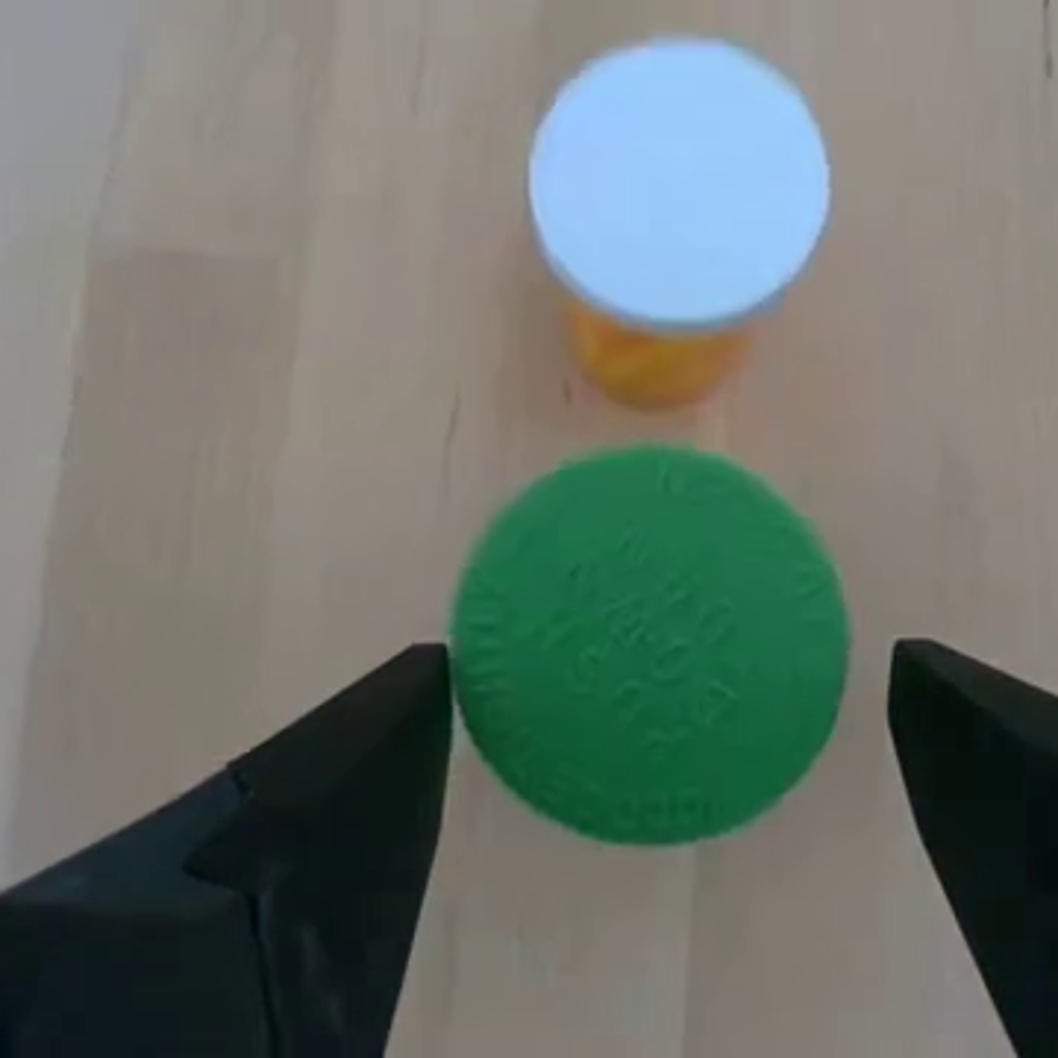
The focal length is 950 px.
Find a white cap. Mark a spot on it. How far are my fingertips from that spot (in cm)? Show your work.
Where the fingertips would meet: at (690, 686), depth ≈ 10.9 cm
White cap: at (677, 151), depth ≈ 13.4 cm
Ahead = object depth - fingertip depth = 13.4 - 10.9 = 2.5 cm
Right of the fingertips ≈ 0.1 cm
Down from the fingertips ≈ -7.1 cm
Distance = √(ahead² + right² + down²) = √(2.5² + 0.1² + (-7.1)²) = 7.5 cm
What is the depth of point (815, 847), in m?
0.18
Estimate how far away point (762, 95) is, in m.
0.14
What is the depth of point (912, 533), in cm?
19.3
